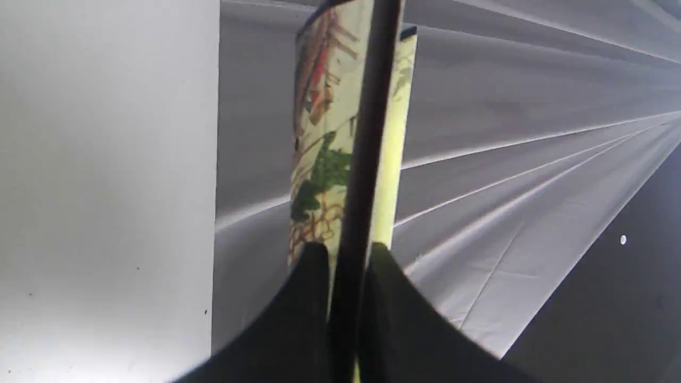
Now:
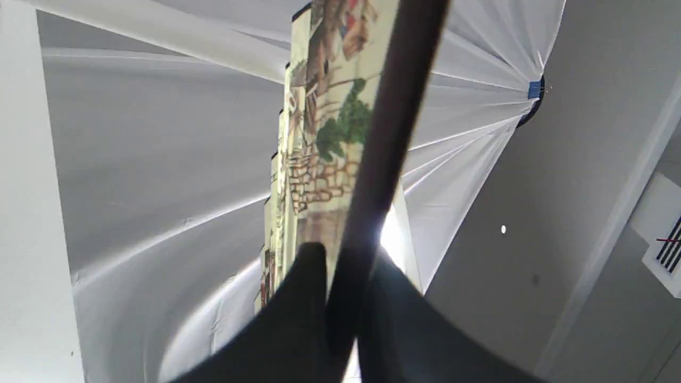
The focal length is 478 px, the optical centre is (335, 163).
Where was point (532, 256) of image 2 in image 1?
[660, 274]
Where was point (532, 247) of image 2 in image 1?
[662, 264]
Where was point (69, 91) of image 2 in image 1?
hidden
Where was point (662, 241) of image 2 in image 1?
out of view
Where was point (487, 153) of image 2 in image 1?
[655, 148]
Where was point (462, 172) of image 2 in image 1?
[619, 167]
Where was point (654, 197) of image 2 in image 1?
out of view
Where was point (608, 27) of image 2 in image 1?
out of view
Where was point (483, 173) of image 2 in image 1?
[645, 170]
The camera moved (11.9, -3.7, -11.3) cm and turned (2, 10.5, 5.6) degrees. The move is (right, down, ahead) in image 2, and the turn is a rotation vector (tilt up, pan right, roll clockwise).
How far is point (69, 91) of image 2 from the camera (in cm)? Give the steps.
Same point in image 1: hidden, so can't triangulate
Depth by eye ~ 122.8 cm
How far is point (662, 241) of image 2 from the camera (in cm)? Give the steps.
Same point in image 1: out of view, so can't triangulate
Depth by eye ~ 308.2 cm
